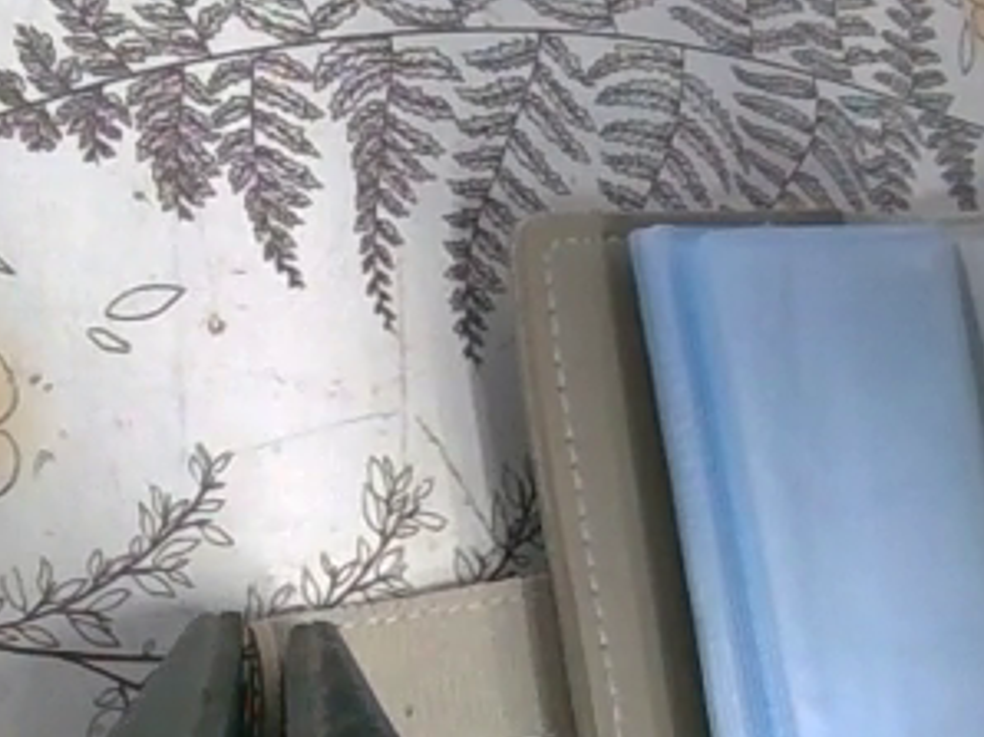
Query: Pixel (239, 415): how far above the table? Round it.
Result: 0.00m
